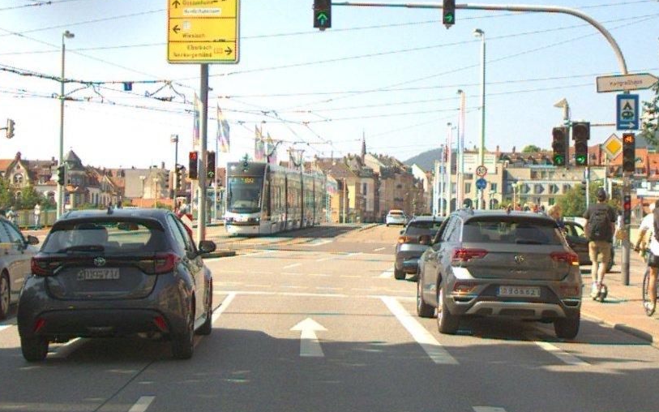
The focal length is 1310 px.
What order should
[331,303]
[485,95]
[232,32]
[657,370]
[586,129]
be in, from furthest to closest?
[485,95] → [232,32] → [586,129] → [331,303] → [657,370]

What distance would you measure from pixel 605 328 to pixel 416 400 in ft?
27.3

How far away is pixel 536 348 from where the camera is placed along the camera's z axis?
49.8 feet

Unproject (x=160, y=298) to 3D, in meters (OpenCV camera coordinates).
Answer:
(-1.61, 0.84, 12.41)

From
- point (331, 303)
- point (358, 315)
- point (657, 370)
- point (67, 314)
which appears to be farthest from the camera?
point (331, 303)

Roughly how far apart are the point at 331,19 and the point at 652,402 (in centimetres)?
1848

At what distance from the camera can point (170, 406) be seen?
1006 centimetres

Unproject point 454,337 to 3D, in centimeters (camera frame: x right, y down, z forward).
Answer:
(153, 154, 1604)

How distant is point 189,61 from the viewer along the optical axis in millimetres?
41494

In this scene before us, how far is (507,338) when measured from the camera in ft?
52.7

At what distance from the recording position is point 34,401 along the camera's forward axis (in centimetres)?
1051

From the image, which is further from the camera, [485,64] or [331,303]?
[485,64]

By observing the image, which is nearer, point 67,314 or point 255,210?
point 67,314

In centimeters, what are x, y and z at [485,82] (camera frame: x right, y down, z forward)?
(841, -632, 7045)

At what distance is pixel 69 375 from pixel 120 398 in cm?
152

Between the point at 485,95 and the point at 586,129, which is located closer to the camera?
the point at 586,129

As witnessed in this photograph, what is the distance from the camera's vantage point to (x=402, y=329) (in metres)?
16.9

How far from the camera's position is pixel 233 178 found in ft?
216

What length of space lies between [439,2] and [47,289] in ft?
58.4

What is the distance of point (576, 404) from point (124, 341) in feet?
15.7

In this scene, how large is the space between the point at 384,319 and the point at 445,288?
1732mm

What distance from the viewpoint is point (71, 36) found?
238ft

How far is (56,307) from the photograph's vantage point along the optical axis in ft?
40.6
